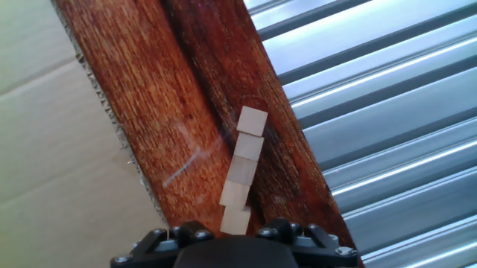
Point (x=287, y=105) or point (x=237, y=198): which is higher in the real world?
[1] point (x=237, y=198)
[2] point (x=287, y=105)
[1] point (x=237, y=198)
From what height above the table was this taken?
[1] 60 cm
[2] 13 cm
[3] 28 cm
[3] 28 cm
